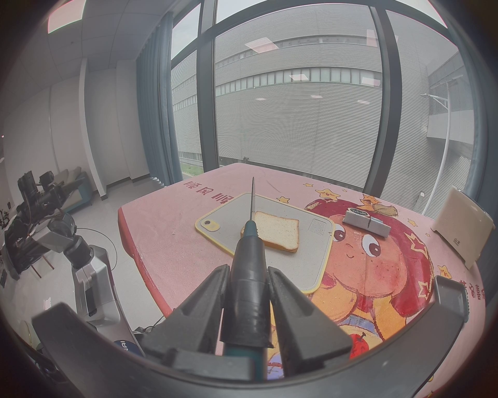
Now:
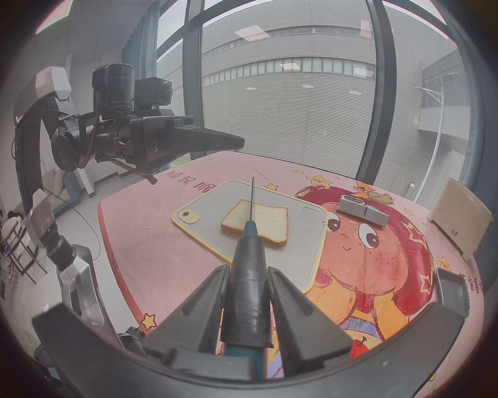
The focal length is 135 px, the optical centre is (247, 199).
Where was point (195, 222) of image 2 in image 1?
[216, 230]
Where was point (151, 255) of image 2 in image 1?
[177, 258]
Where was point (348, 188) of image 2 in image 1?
[355, 200]
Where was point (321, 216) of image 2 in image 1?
[328, 227]
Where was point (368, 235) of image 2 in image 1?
[371, 244]
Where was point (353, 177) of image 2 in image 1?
[362, 187]
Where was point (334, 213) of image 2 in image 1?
[340, 224]
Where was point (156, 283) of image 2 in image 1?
[183, 282]
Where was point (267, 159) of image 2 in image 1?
[278, 172]
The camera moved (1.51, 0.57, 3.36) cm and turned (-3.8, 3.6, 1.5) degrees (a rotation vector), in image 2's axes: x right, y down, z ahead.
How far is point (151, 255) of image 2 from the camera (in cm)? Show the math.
Match in image 1: (177, 258)
Lens distortion: too large to triangulate
Estimated depth ≈ 16.7 cm
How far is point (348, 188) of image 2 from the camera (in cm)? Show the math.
Match in image 1: (355, 200)
Lens distortion: too large to triangulate
Estimated depth ≈ 35.2 cm
